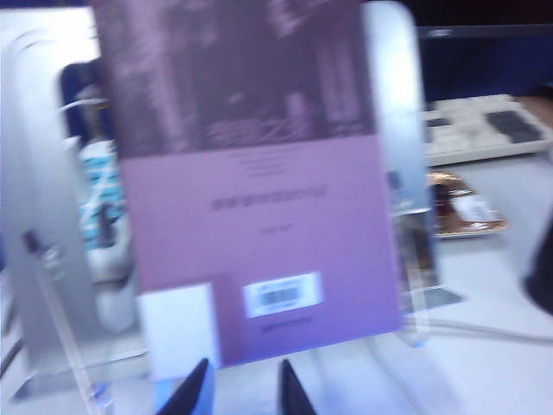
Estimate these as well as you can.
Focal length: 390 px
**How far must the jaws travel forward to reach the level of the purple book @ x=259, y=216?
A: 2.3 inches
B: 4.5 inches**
B

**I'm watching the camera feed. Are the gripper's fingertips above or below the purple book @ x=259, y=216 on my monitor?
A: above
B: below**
B

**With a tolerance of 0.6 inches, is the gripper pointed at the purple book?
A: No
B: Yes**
A

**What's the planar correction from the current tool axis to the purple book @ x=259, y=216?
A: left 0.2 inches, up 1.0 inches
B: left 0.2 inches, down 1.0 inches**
B

